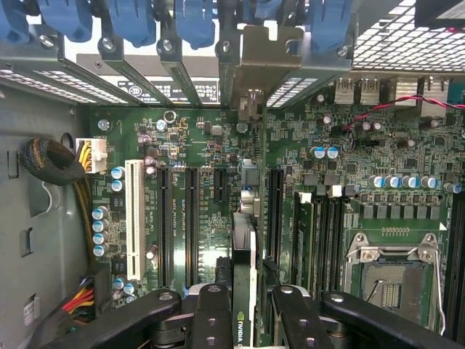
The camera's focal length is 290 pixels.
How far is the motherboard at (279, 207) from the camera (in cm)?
22.1
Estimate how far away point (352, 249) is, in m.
0.219
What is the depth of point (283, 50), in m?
0.096
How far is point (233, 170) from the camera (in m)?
0.212
